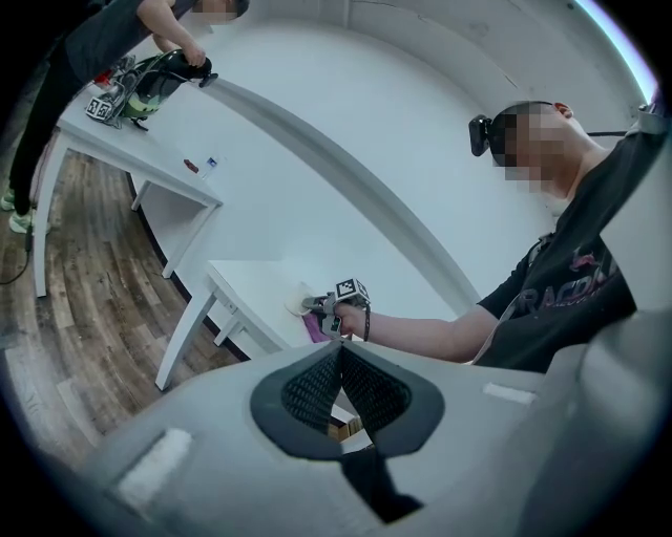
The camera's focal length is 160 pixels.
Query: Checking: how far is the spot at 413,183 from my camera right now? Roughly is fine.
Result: 79 cm
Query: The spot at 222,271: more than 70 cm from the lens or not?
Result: no
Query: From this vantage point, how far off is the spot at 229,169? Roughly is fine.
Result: 88 cm
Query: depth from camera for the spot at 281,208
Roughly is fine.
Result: 91 cm
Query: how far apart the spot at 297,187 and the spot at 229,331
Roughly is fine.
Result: 102 cm
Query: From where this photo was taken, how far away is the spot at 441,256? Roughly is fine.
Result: 89 cm
